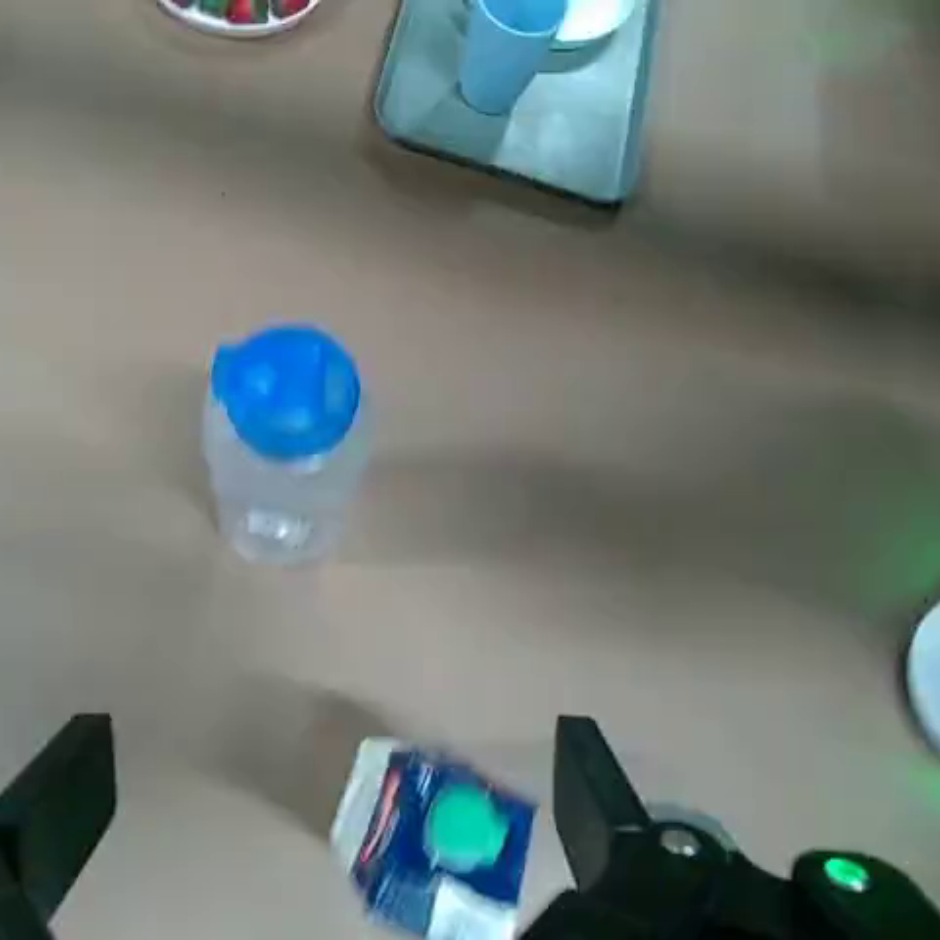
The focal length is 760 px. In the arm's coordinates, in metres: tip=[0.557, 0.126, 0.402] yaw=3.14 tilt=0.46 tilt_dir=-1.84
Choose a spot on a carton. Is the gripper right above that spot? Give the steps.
Carton: pixel (439, 841)
Going straight down, the gripper lands at: (304, 727)
Error right in the image ≈ 0.059 m
Error up in the image ≈ -0.050 m
Image right, in the arm's axes = (cos(yaw), sin(yaw)) = (cos(3.14), sin(3.14)) = (-1.000, 0.002)
Image up, in the arm's axes = (-sin(yaw), cos(yaw)) = (-0.002, -1.000)
Move = error right * image right + error up * image up = 0.059 * (-1.000, 0.002) + (-0.050) * (-0.002, -1.000) = (-0.059, 0.050) m
New position = tip + move = (0.557, 0.126) + (-0.059, 0.050) = (0.498, 0.176) m
Distance to move = sqrt((-0.059)^2 + 0.050^2) = 0.077 m
Lined up (within 0.02 m)? 0.077 >= 0.02, so no
